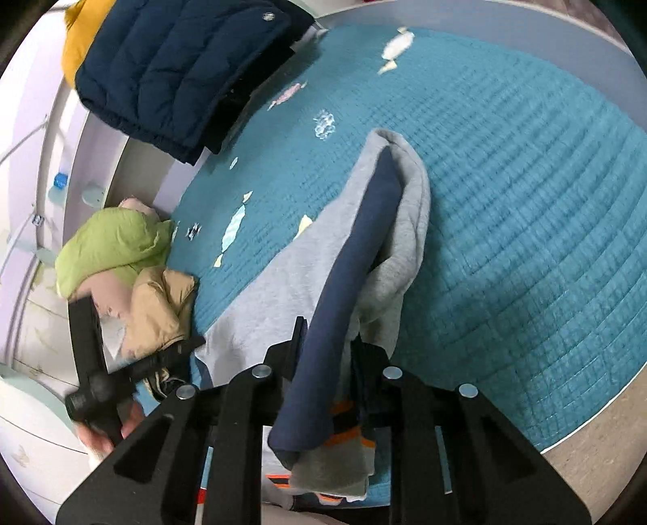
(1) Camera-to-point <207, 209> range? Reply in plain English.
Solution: Somewhere near 68.4 cm.
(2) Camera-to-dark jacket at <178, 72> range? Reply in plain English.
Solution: Somewhere near 44.3 cm.
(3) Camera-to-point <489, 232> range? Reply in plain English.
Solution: Somewhere near 16.9 cm.
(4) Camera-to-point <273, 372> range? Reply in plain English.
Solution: Somewhere near 8.1 cm.
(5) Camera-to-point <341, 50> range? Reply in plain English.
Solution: Somewhere near 46.0 cm.
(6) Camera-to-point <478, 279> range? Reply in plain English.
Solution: Somewhere near 16.7 cm.
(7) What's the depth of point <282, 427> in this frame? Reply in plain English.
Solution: 6.4 cm or so.
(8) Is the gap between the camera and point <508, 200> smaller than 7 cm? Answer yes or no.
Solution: no
